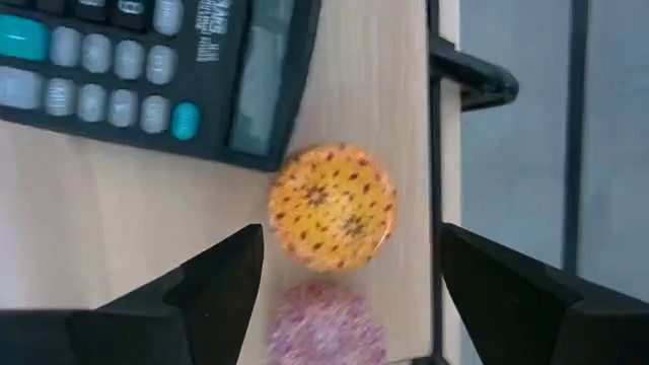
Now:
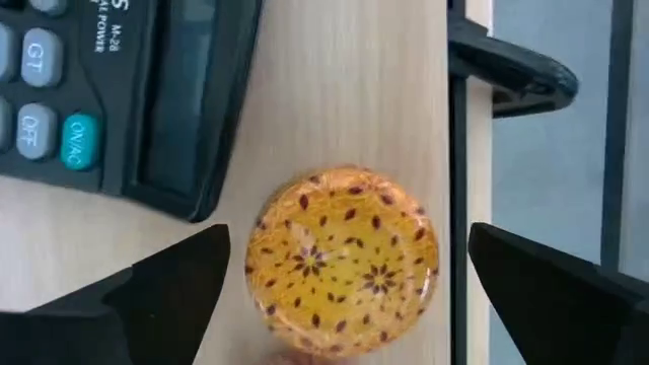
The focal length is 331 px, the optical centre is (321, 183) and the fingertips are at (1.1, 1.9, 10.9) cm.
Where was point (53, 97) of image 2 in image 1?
[168, 91]
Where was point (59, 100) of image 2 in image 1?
[172, 93]
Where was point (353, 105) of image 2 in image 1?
[361, 98]
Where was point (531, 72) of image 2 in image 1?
[485, 78]
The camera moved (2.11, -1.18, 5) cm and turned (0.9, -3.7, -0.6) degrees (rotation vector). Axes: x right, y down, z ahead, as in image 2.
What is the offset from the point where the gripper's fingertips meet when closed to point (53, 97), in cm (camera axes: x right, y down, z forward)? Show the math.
Same point in image 1: (168, 91)
Lens distortion: small
With the camera's turn undone = (168, 91) rotated by (-0.9, 3.7, 0.6) degrees = (195, 98)
Shift in x = 195 - 53 = 142 px
Pixels from centre = 195 - 321 = -126 px
Depth = (focal length * move right - pixels from centre * move ahead) / shift = (331 * 2.11 - (-126) * 5) / 142 = (698.41 - (-630)) / 142 = 1328.41 / 142 = 9.4 cm
Right of the camera = (x - centre x) * depth / focal length = (53 - 321) * 9.4 / 331 = -7.6 cm
Down from the camera = (y - centre y) * depth / focal length = (97 - 183) * 9.4 / 331 = -2.4 cm
From the fingertips = (right, down, depth) - fingertips = (-7.6, -2.4, 9.4) - (1.1, 1.9, 10.9) = (-8.7, -4.3, -1.5) cm
If I closed now, would that point be between the fingertips? no
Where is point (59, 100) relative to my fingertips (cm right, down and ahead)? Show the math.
Same point in image 1: (172, 93)
Lens distortion: small
With the camera's turn undone = (172, 93) rotated by (-0.9, 3.7, 0.6) degrees = (198, 99)
Shift in x = 198 - 59 = 139 px
Pixels from centre = 198 - 321 = -123 px
Depth = (focal length * move right - pixels from centre * move ahead) / shift = (331 * 2.11 - (-123) * 5) / 139 = (698.41 - (-615)) / 139 = 1313.41 / 139 = 9.4 cm
Right of the camera = (x - centre x) * depth / focal length = (59 - 321) * 9.4 / 331 = -7.4 cm
Down from the camera = (y - centre y) * depth / focal length = (100 - 183) * 9.4 / 331 = -2.4 cm
From the fingertips = (right, down, depth) - fingertips = (-7.4, -2.4, 9.4) - (1.1, 1.9, 10.9) = (-8.5, -4.3, -1.5) cm
If I closed now, would that point be between the fingertips? no
